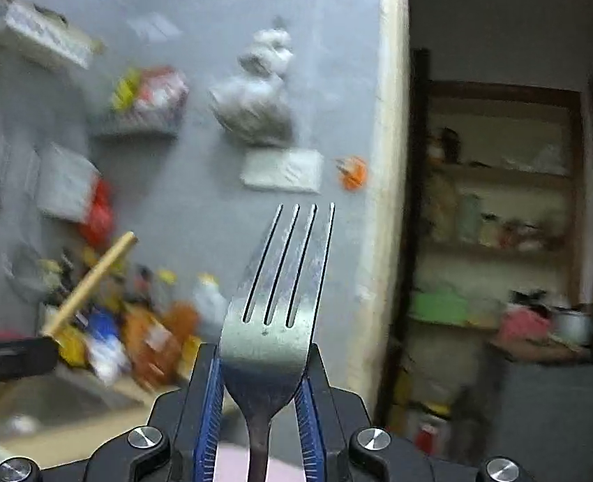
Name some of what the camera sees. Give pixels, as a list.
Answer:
- metal fork [278, 309]

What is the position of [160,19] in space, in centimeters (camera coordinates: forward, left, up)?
(114.8, 40.3, 68.3)

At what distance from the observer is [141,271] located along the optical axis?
988 mm

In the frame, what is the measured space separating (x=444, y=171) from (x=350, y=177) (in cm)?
137.5

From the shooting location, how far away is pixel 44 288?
0.916 meters

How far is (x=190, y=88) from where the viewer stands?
1063 millimetres

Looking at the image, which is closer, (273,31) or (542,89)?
(273,31)

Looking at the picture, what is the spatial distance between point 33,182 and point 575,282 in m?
2.113

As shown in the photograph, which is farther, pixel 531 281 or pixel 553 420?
pixel 531 281

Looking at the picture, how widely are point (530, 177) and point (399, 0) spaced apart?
1383 millimetres

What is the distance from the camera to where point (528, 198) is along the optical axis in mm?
1948

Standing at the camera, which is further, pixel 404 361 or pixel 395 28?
pixel 404 361

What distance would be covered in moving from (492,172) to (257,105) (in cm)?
153.1

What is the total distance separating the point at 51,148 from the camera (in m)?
0.936

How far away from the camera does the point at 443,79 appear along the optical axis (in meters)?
2.019

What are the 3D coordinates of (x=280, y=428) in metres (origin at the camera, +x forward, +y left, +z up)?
(0.862, 0.027, -0.402)

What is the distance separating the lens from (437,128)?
2.121 metres

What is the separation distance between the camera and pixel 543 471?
94.9 centimetres
